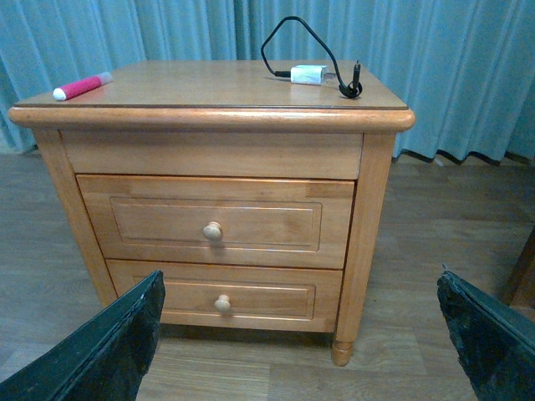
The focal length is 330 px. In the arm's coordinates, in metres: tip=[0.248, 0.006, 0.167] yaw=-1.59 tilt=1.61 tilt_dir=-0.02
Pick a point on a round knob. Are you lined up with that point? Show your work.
Round knob: pixel (212, 230)
Spot straight below the gripper: below the image
Gap right in the image ≈ -0.088 m
Gap up in the image ≈ 0.303 m
Image right, in the arm's axes = (cos(yaw), sin(yaw)) = (cos(-1.59), sin(-1.59)) = (-0.019, -1.000)
Image up, in the arm's axes = (-sin(yaw), cos(yaw)) = (1.000, -0.019)
Move = gap right × image right + gap up × image up = -0.088 × (-0.019, -1.000) + 0.303 × (1.000, -0.019) = (0.305, 0.082) m
Goal = tip + move = (0.248, 0.006) + (0.305, 0.082) = (0.553, 0.088) m
Length of the move = √(0.305² + 0.082²) = 0.316 m
Lined up (within 0.02 m)? 0.316 ≥ 0.02, so no
